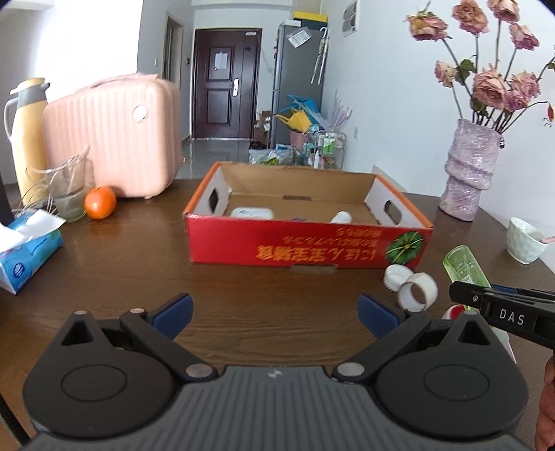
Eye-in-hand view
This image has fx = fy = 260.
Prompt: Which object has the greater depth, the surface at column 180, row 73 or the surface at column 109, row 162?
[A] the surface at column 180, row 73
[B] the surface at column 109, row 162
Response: A

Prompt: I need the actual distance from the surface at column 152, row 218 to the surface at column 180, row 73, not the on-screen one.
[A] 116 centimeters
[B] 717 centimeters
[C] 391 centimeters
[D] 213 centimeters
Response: C

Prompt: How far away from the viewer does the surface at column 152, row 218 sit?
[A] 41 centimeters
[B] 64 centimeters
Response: A

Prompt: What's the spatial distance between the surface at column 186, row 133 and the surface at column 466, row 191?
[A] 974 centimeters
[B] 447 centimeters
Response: B

